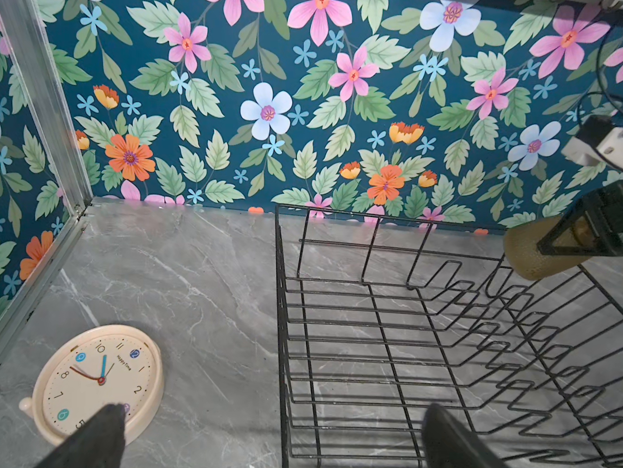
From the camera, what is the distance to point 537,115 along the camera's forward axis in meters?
0.607

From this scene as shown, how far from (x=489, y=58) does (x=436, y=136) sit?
12.7 centimetres

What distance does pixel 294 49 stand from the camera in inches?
19.20

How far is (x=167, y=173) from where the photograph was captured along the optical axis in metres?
0.576

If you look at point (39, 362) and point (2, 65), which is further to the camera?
point (2, 65)

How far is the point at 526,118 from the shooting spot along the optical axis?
0.607m

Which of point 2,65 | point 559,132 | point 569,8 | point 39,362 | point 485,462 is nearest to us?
point 485,462

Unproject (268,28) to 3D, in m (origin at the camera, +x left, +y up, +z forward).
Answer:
(0.066, 0.283, 0.465)

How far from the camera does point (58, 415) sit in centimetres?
27.8

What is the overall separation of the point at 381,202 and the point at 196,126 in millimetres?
391

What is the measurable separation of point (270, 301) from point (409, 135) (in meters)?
0.379

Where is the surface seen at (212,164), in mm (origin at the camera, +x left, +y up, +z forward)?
(190, 123, 576)

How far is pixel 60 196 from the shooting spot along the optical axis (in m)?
0.541

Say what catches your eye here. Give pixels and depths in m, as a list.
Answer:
- olive-brown tumbler [523,251]: 0.447 m
- round pink clock [97,381]: 0.306 m

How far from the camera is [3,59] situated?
396 mm

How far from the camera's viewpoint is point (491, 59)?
539 mm

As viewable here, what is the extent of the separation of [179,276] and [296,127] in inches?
12.26

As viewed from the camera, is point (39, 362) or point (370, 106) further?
point (370, 106)
